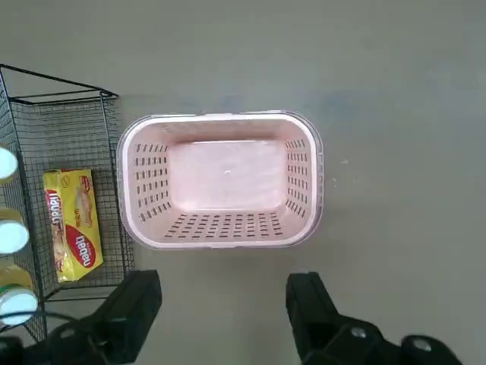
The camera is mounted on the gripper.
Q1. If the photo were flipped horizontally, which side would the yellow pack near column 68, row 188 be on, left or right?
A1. right

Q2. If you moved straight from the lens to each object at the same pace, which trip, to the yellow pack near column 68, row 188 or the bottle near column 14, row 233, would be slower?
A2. the yellow pack

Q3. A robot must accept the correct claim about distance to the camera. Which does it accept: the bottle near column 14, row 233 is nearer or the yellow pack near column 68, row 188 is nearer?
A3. the bottle is nearer

